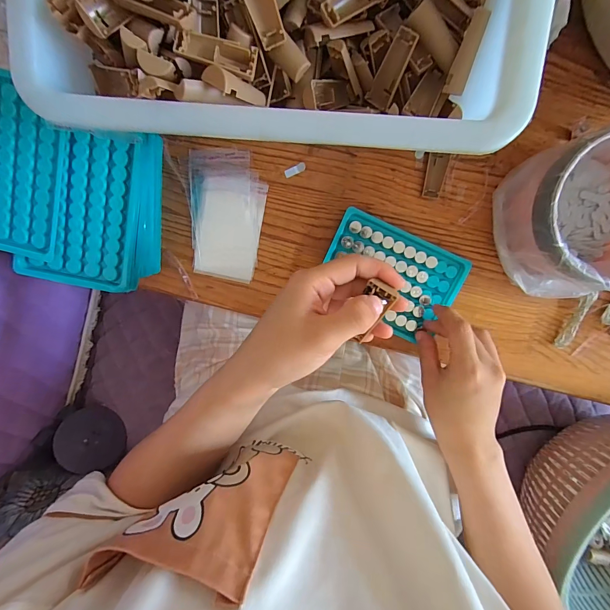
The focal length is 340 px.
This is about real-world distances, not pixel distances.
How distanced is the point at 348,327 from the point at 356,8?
21.9 cm

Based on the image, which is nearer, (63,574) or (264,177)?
(63,574)

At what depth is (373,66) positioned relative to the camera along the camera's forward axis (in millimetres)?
248

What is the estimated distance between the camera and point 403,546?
0.690ft

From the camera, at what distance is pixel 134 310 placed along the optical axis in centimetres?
45.9

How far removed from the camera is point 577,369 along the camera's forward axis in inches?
13.84

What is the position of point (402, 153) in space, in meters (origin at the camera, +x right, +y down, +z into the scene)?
(0.093, -0.145, 0.323)

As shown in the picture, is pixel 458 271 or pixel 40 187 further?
pixel 458 271

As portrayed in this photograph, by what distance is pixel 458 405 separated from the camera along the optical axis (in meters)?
0.281

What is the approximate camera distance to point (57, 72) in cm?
21.7

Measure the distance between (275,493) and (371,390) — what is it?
0.157 meters

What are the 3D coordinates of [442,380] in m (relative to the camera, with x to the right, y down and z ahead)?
(0.119, 0.065, 0.295)

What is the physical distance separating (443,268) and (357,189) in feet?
0.376

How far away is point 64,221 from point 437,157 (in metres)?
0.330

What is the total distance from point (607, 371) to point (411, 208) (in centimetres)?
26.4

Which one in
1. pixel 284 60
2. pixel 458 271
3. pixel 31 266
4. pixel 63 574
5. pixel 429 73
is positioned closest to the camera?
pixel 63 574

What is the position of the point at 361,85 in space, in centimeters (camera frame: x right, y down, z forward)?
(4.3, -16.9, 25.9)

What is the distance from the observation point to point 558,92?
1.009ft

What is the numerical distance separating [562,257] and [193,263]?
32.2 centimetres

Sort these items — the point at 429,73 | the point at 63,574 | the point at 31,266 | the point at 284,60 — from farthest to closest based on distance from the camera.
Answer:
1. the point at 31,266
2. the point at 429,73
3. the point at 284,60
4. the point at 63,574

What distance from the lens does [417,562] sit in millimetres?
201

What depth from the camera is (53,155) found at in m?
0.255

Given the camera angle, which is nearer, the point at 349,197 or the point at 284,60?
the point at 284,60
